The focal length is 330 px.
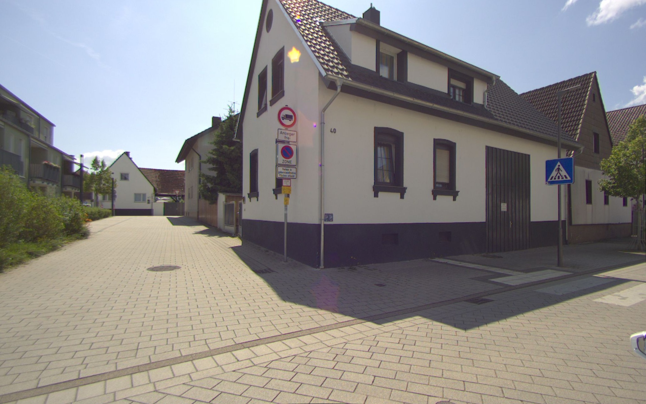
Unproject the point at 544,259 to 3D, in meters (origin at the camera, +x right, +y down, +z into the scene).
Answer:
(6.94, 1.69, 10.51)

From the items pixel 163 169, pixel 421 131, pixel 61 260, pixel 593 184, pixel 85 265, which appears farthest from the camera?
pixel 163 169

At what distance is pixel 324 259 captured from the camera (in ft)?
28.2

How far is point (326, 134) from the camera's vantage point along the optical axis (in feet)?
28.5

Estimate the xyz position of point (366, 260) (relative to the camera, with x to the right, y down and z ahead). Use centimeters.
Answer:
(114, 150, 925)

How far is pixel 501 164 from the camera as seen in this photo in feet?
44.5

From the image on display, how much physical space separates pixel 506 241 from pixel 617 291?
274 inches

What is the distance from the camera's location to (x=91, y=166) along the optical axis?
115ft

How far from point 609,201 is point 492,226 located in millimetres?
13722

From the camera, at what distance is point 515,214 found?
1396 centimetres

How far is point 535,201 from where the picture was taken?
49.4ft

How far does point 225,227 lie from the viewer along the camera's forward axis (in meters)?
18.0

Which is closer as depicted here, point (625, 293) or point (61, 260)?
point (625, 293)

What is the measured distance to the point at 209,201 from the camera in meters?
21.2

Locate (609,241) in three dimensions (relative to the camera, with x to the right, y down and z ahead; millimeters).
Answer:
(15083, 1888, 17622)

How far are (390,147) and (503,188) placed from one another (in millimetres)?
6062

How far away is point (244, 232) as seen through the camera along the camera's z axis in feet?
47.8

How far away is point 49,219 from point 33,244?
67.0 inches

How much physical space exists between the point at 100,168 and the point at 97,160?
0.87 metres

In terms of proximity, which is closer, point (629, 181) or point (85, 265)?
point (85, 265)

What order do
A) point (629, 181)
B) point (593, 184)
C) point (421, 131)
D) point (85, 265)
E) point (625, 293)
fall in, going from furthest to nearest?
point (593, 184) → point (629, 181) → point (421, 131) → point (85, 265) → point (625, 293)

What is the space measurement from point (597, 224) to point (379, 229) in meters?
17.6

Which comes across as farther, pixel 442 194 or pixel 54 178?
pixel 54 178
